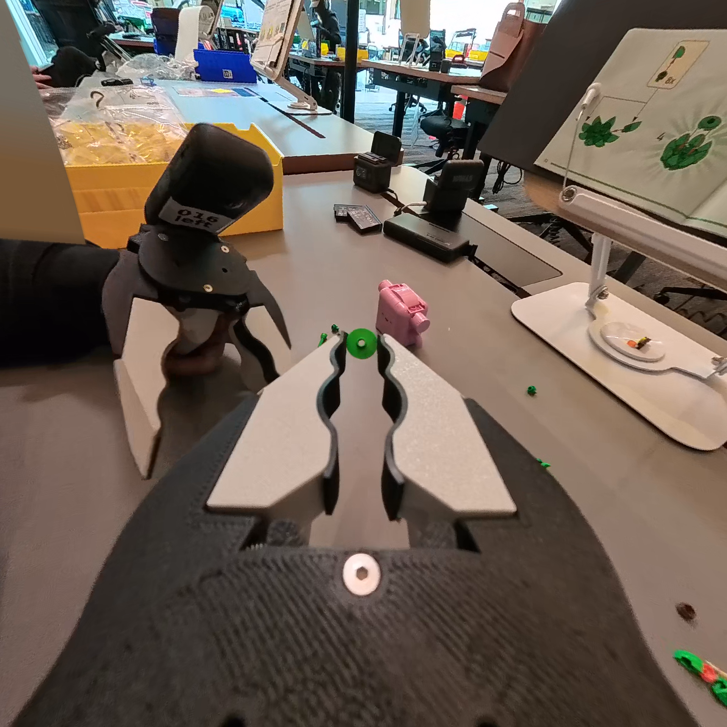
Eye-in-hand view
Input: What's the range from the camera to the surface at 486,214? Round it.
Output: 59 cm
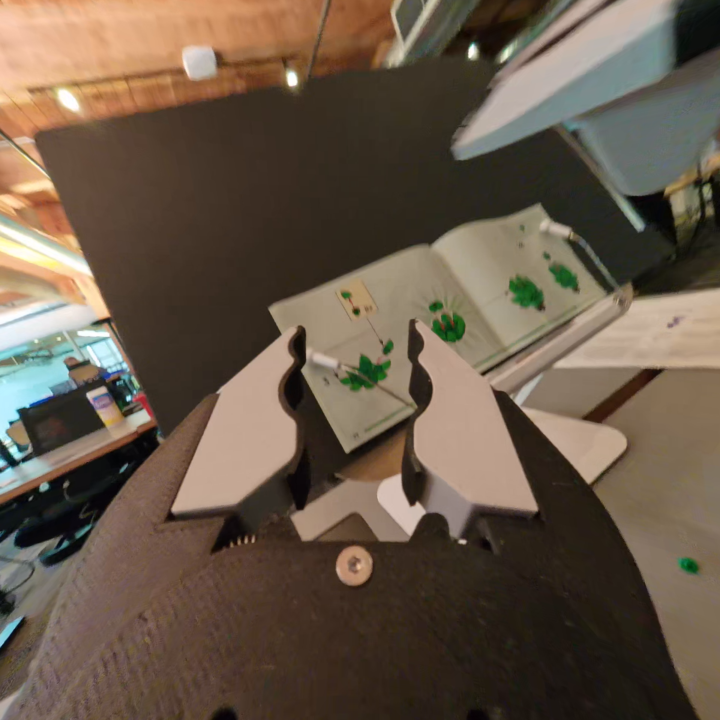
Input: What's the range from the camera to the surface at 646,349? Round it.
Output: 43 cm
